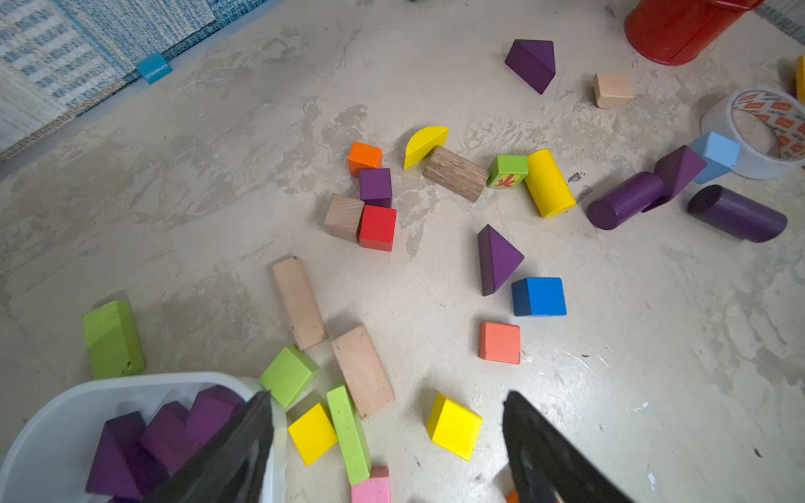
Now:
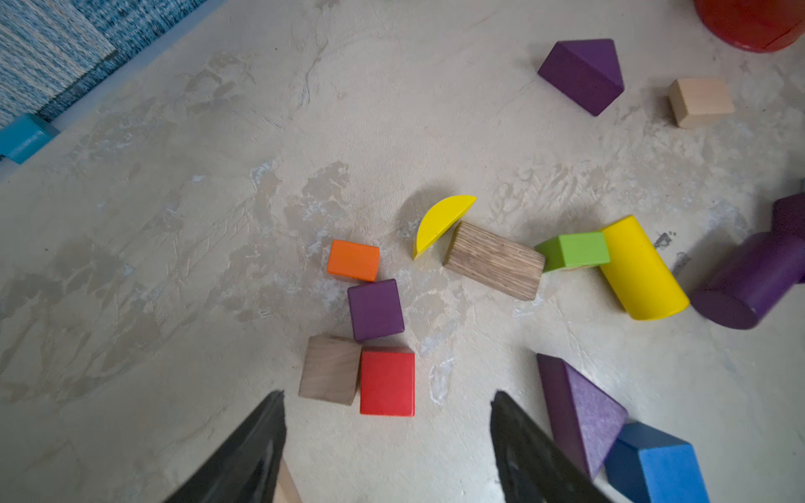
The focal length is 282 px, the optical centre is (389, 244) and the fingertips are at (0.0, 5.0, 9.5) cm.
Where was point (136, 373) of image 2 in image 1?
[217, 215]
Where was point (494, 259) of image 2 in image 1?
[456, 170]
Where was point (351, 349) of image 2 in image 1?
[358, 202]
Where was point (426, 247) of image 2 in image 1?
[413, 162]
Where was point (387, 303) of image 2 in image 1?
[383, 181]
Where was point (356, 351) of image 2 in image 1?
[360, 203]
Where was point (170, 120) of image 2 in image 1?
[250, 67]
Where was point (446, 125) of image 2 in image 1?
[436, 89]
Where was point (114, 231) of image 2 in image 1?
[209, 131]
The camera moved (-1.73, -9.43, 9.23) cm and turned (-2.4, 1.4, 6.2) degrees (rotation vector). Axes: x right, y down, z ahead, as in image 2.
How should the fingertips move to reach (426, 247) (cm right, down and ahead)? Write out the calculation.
Match in image 1: (413, 162)
Lens distortion: small
With the camera's turn undone = (413, 162) rotated by (2.4, -1.4, -6.2) degrees = (397, 147)
Disparity in y = 147 - 247 = -100 px
Pixels from centre = 147 - 244 = -97 px
Depth = (focal length × move down - pixels from centre × move ahead) / disparity = (282 × (-9.43) - (-97) × 9.23) / (-100) = (-2659.26 - (-895.31)) / (-100) = -1763.95 / (-100) = 17.6 cm
Right of the camera = (x - centre x) × depth / focal length = (426 - 389) × 17.6 / 282 = 2.3 cm
Down from the camera = (y - centre y) × depth / focal length = (247 - 244) × 17.6 / 282 = 0.2 cm
Offset = (right, down, depth) - fingertips = (2.3, 0.2, 17.6) - (0.0, 5.0, 9.5) = (2.3, -4.8, 8.1) cm
Between the fingers? no
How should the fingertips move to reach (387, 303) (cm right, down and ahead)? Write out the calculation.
Match in image 1: (383, 181)
Lens distortion: small
With the camera's turn undone = (383, 181) rotated by (2.4, -1.4, -6.2) degrees = (369, 170)
Disparity in y = 170 - 303 = -133 px
Pixels from centre = 170 - 244 = -74 px
Depth = (focal length × move down - pixels from centre × move ahead) / disparity = (282 × (-9.43) - (-74) × 9.23) / (-133) = (-2659.26 - (-683.02)) / (-133) = -1976.24 / (-133) = 14.9 cm
Right of the camera ≈ -0.1 cm
Down from the camera ≈ 2.9 cm
Offset = (right, down, depth) - fingertips = (-0.1, 2.9, 14.9) - (0.0, 5.0, 9.5) = (-0.1, -2.1, 5.4) cm
Between the fingers? no
